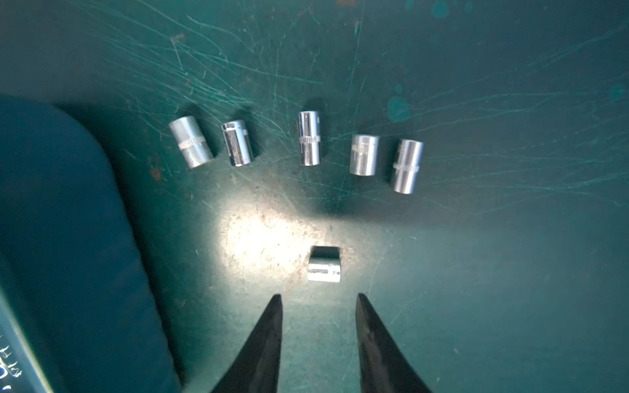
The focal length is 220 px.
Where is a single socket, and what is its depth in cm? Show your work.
Pixel: (323, 264)
Edges: (308, 263), (340, 264)
Size in pixels = √((340 - 308)² + (264 - 263)²) = 32 px
Real size ≈ 1.9 cm
Distance from the camera = focal length × real size / size in pixels = 220 × 1.9 / 32 = 13.1 cm
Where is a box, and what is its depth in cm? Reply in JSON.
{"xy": [68, 221], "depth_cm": 9.2}
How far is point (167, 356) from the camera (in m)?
0.145
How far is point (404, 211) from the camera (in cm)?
12.8
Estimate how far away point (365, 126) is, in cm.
11.8
